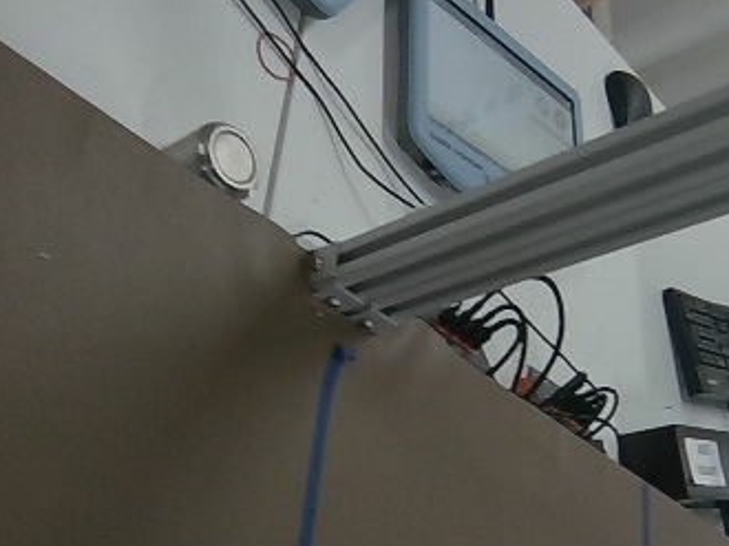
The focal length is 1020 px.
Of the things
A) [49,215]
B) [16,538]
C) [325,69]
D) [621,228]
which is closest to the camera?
[16,538]

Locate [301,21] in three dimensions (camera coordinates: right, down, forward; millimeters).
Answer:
(-52, -209, 863)

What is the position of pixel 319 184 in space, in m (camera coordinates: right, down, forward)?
(-0.036, -0.070, 0.816)

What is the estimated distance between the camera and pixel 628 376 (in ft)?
3.509

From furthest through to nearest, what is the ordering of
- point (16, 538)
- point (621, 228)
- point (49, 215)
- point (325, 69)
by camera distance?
point (325, 69) → point (621, 228) → point (49, 215) → point (16, 538)

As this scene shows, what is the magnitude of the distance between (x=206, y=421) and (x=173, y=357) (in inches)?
1.48

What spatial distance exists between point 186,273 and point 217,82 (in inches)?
10.44

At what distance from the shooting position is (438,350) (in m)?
0.712

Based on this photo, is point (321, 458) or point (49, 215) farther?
point (321, 458)

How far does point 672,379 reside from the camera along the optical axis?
112.9 cm

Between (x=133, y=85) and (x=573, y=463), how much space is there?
17.23 inches

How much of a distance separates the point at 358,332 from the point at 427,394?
0.249 feet

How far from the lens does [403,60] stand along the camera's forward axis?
3.027 feet

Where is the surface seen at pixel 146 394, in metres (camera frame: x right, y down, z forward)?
(-0.107, 0.060, 0.505)

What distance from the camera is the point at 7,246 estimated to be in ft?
1.546

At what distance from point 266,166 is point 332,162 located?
71 mm

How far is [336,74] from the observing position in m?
0.870

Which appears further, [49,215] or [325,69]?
[325,69]

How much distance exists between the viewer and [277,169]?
2.600 feet

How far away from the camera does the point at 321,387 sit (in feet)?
1.981

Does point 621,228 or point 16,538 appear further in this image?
point 621,228

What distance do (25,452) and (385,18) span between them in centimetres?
59.7

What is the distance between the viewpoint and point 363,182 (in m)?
0.853
